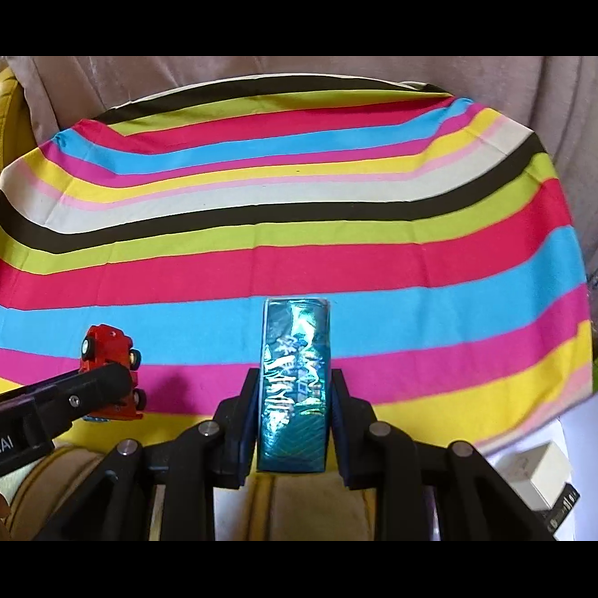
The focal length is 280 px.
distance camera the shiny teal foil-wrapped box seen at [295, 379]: 95 mm
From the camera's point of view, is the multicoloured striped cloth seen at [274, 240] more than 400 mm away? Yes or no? no
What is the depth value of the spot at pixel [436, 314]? 231 mm
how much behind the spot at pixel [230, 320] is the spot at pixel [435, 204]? 93 mm
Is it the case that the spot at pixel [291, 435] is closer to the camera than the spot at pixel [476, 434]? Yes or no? yes
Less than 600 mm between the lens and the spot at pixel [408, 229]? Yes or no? yes
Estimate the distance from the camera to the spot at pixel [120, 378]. 112 mm
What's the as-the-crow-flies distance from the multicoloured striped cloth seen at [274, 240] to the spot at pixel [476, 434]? 270 mm
